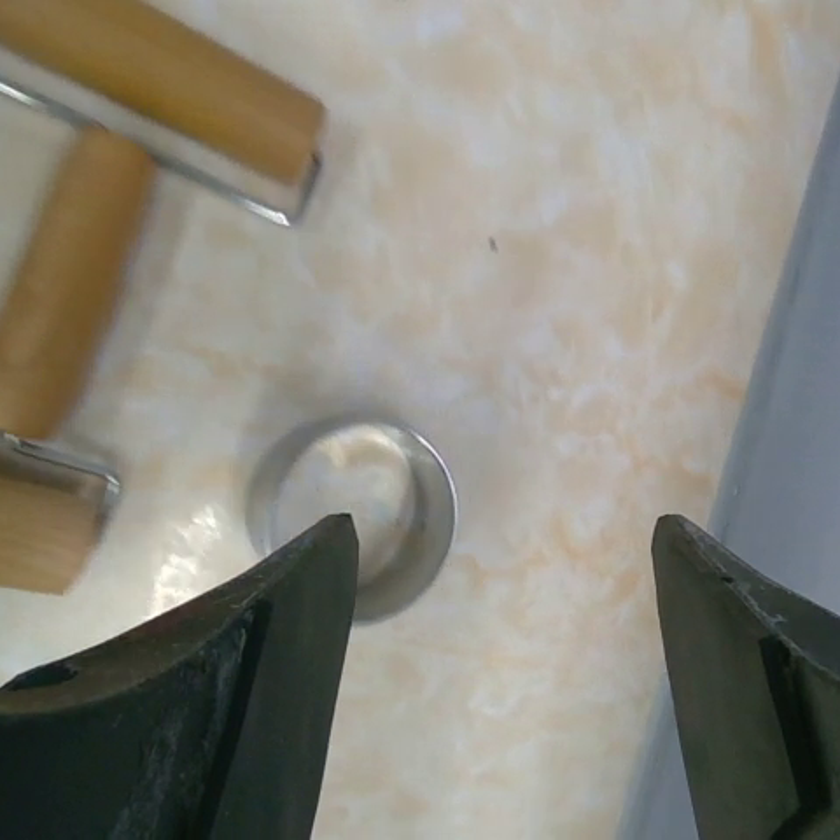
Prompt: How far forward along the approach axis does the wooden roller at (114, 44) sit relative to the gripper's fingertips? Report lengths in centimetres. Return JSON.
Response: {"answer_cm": 14}

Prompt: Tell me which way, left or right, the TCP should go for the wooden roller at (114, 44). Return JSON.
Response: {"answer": "left"}

